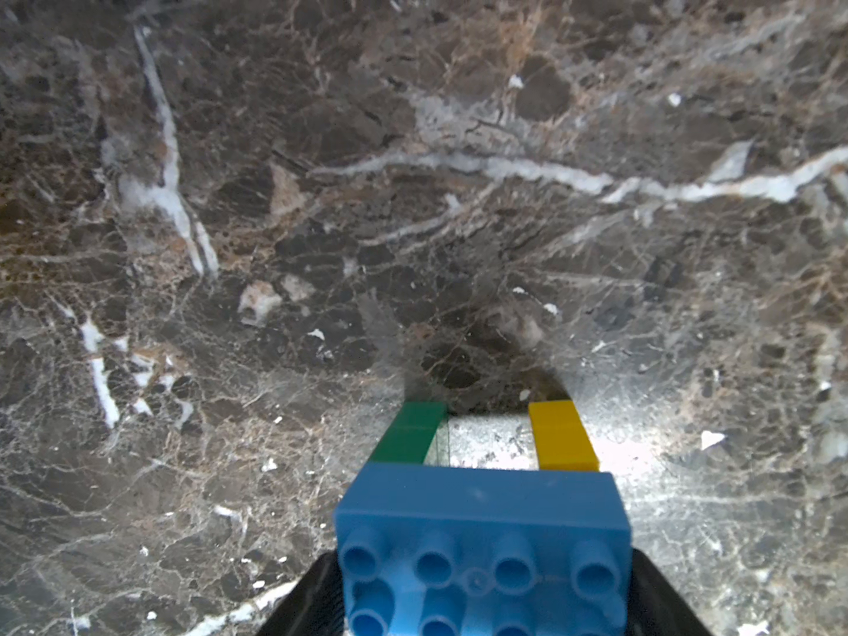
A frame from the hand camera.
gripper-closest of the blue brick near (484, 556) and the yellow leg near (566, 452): blue brick
